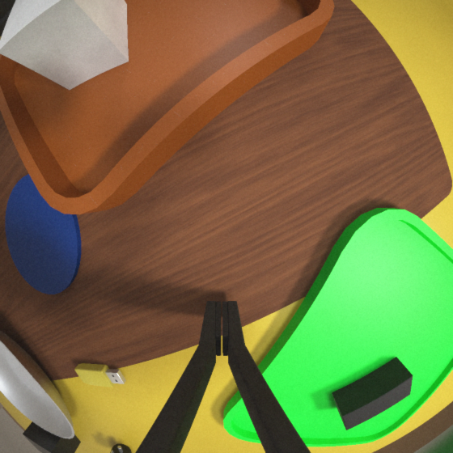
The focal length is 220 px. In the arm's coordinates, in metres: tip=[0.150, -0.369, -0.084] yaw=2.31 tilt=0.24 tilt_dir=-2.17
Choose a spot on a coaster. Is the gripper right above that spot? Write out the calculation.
Coaster: pixel (41, 239)
Going straight down, the gripper lands at: (222, 306)
Offset right in the image: about -0.121 m
Offset up in the image: about 0.036 m
Image right, in the arm's axes = (cos(yaw), sin(yaw)) = (cos(2.31), sin(2.31)) = (-0.674, 0.739)
Image up, in the arm's axes = (-sin(yaw), cos(yaw)) = (-0.739, -0.674)
Move = offset right * image right + offset up * image up = -0.121 * (-0.674, 0.739) + 0.036 * (-0.739, -0.674) = (0.055, -0.114) m
Goal = tip + move = (0.150, -0.369) + (0.055, -0.114) = (0.205, -0.483) m
Distance to move = sqrt(0.055^2 + (-0.114)^2) = 0.127 m
Lined up (within 0.02 m)? 0.127 >= 0.02, so no
